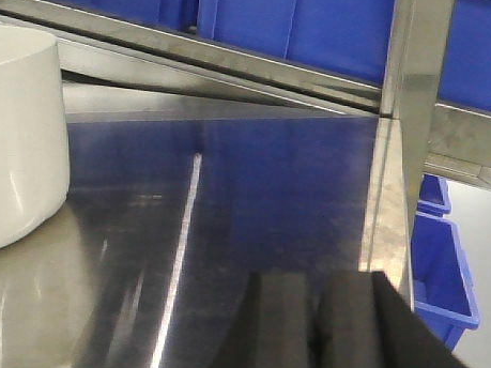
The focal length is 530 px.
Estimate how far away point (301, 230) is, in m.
0.390
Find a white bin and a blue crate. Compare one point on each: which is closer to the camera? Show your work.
White bin: pixel (11, 135), depth: about 31.1 cm
Blue crate: pixel (439, 269), depth: about 124.1 cm
Depths: 31.1 < 124.1
Closer to the camera: white bin
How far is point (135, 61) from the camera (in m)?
0.650
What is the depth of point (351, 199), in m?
0.439
